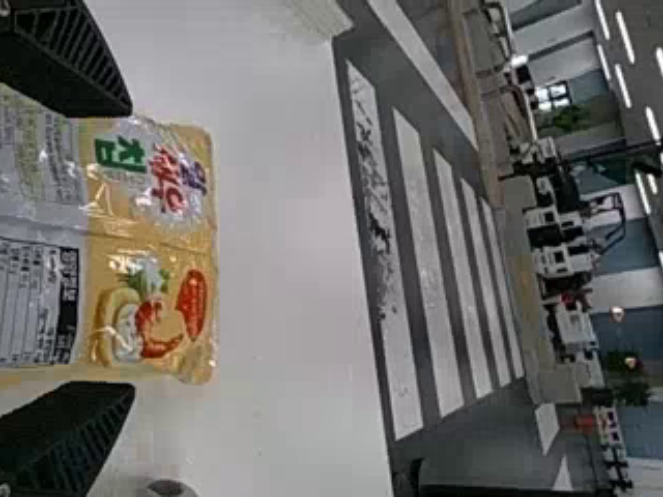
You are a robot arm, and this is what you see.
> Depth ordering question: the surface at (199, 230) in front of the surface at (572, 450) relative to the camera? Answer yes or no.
Yes.
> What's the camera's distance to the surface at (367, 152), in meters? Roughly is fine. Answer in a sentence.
Relative to the camera, the surface at (367, 152) sits at a depth of 2.8 m.
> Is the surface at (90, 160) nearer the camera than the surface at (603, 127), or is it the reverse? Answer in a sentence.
In this photo, of the surface at (90, 160) and the surface at (603, 127), the one closer to the camera is the surface at (90, 160).
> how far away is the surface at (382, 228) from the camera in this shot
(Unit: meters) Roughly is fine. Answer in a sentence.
The camera's distance to the surface at (382, 228) comes out to 2.8 m.
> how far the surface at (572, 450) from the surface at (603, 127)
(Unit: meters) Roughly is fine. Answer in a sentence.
The distance from the surface at (572, 450) to the surface at (603, 127) is 8.4 m.
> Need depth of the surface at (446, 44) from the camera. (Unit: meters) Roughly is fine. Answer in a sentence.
The z-distance from the camera to the surface at (446, 44) is 6.1 m.
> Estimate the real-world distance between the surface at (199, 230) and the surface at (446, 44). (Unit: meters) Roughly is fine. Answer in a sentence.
The surface at (199, 230) and the surface at (446, 44) are 6.6 m apart.
